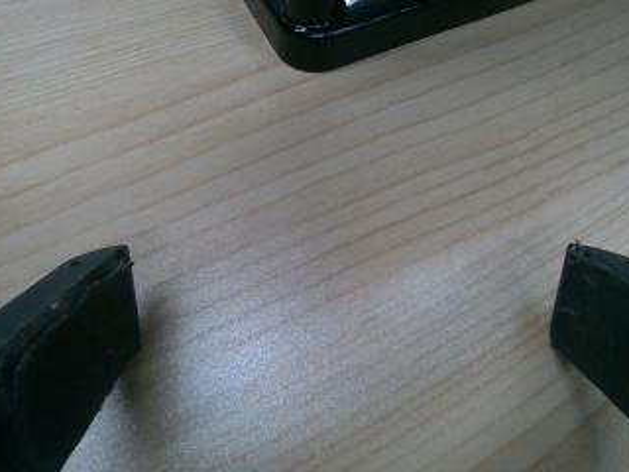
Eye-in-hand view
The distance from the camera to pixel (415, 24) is 13 cm.
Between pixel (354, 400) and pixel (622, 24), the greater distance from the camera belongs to pixel (622, 24).
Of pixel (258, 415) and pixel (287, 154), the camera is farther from pixel (287, 154).
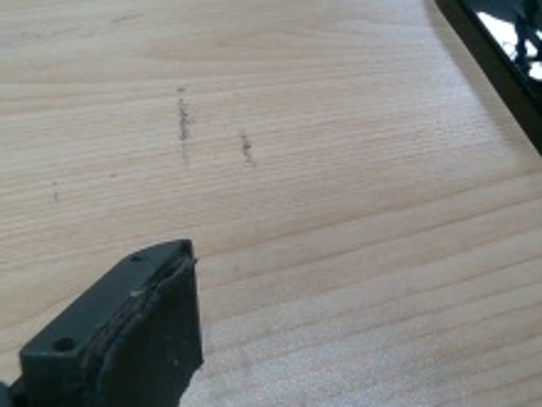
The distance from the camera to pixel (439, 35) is 22 cm.
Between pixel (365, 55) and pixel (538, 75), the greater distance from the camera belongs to pixel (365, 55).
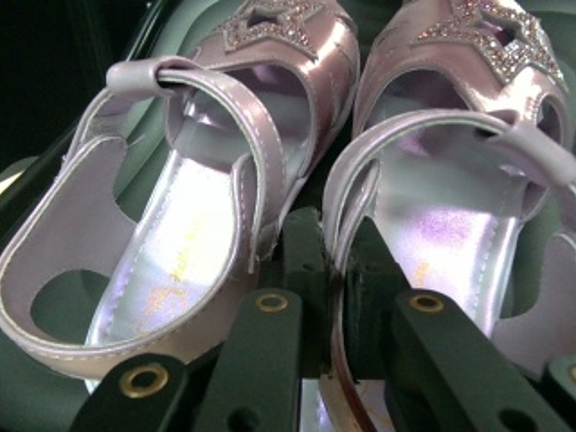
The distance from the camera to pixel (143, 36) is 22 cm.
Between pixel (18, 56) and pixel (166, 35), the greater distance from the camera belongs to pixel (18, 56).
